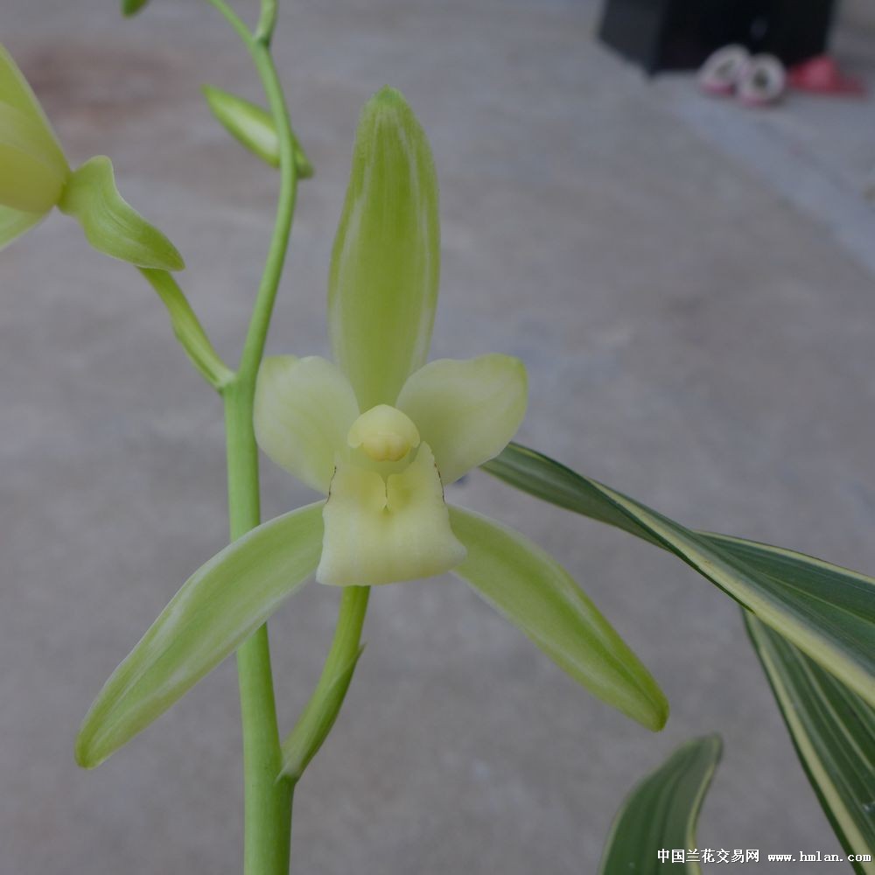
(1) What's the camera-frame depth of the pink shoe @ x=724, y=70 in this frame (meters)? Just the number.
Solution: 2.73
